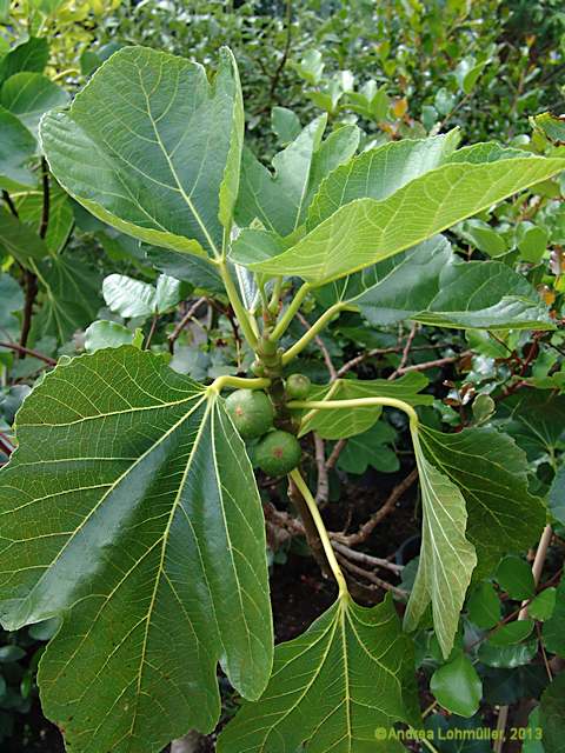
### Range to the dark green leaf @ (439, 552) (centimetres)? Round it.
56 centimeters.

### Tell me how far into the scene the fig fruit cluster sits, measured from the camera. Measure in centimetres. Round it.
60 centimeters.

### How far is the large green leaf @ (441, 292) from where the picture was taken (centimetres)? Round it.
62 centimeters.

